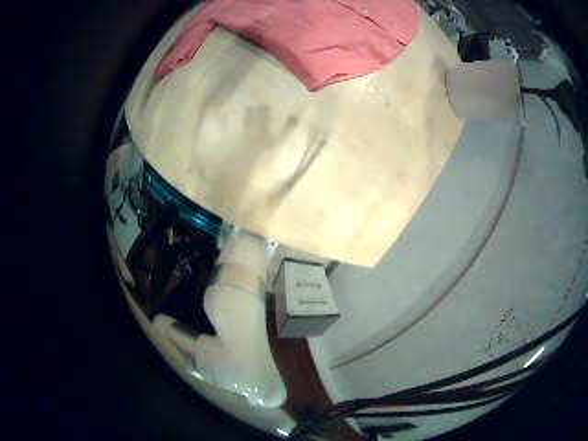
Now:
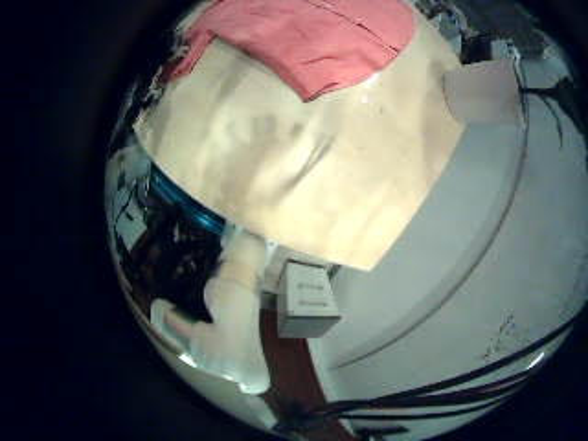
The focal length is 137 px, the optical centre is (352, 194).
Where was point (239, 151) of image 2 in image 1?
[237, 145]
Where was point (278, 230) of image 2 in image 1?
[278, 229]
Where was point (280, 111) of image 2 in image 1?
[281, 101]
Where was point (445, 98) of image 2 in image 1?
[447, 94]
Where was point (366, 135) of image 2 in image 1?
[371, 129]
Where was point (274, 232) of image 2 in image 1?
[274, 231]
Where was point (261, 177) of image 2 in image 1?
[260, 173]
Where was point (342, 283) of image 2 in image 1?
[341, 281]
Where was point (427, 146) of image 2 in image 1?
[429, 142]
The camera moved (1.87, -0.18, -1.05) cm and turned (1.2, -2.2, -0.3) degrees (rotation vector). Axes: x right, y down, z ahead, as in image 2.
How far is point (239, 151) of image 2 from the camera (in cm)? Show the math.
In image 1: (237, 145)
Lens distortion: too large to triangulate
Depth ≈ 19.0 cm
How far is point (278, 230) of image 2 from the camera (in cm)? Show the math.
In image 1: (278, 229)
Lens distortion: too large to triangulate
Depth ≈ 26.2 cm
